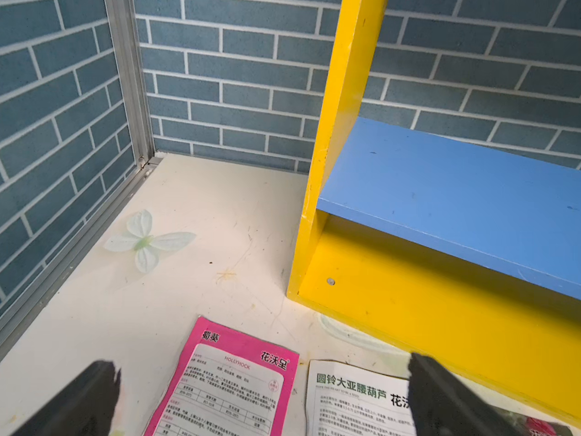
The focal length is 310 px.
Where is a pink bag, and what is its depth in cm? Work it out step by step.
Position in the image: (230, 389)
Opposite edges: (171, 380), (284, 421)
Apparent size = √((284 - 171)² + (421 - 380)²) = 120 px
Real size ≈ 10.7 cm
Distance from the camera = focal length · real size / apparent size = 310 · 10.7 / 120 = 27.6 cm
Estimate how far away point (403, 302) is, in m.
0.358
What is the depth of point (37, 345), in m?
0.307
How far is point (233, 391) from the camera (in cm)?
28.1
